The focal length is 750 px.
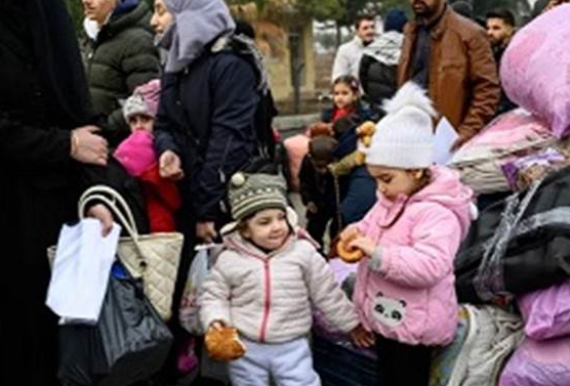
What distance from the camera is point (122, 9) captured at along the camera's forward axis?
158 inches

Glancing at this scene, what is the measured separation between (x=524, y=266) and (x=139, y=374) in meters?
1.33

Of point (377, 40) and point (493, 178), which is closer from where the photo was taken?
point (493, 178)

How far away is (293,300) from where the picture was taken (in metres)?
2.85

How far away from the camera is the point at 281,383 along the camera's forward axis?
285 cm

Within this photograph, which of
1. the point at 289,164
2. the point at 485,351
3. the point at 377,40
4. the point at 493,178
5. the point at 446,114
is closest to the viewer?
the point at 485,351

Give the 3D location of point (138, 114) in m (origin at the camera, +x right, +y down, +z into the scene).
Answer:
(-0.67, -0.36, 3.40)

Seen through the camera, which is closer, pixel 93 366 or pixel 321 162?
pixel 93 366

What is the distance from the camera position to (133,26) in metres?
4.02

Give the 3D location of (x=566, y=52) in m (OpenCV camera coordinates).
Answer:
(1.13, -0.56, 3.09)

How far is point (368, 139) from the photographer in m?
2.73

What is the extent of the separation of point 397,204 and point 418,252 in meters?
0.26

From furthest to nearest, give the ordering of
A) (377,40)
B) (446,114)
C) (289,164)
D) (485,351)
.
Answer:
(289,164), (377,40), (446,114), (485,351)

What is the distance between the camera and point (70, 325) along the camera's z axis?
2.36 meters

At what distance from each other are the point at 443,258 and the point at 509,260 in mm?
254

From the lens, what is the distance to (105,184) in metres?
2.64

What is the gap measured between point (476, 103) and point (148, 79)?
5.81ft

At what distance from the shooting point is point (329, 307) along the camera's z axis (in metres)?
2.88

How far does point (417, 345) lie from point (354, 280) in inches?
29.1

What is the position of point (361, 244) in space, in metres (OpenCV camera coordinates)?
(0.26, 0.17, 2.53)

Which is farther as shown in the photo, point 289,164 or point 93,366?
point 289,164

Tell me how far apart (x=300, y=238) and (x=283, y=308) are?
31cm

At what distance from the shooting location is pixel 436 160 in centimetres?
357
